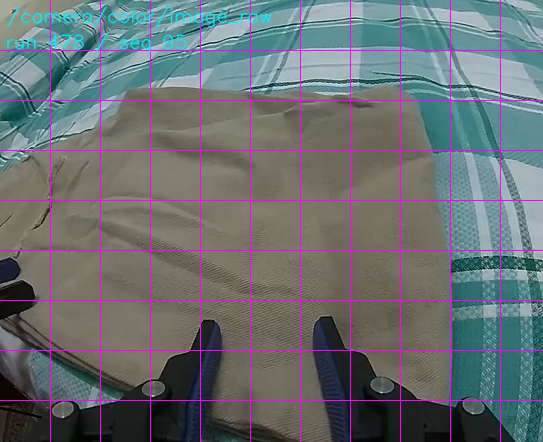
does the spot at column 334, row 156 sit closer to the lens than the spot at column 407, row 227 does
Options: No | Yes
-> No
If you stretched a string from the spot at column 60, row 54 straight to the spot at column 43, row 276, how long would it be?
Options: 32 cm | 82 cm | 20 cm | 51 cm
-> 82 cm
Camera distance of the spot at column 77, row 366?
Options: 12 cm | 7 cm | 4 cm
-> 12 cm
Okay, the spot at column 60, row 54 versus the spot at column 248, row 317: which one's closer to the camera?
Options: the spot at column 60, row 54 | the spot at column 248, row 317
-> the spot at column 248, row 317
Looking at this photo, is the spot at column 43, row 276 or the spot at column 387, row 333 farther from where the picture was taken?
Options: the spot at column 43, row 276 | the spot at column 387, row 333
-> the spot at column 43, row 276
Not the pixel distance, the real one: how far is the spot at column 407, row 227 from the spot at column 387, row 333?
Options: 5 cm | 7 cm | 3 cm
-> 5 cm
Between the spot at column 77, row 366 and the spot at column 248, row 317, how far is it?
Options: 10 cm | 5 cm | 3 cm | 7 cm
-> 10 cm
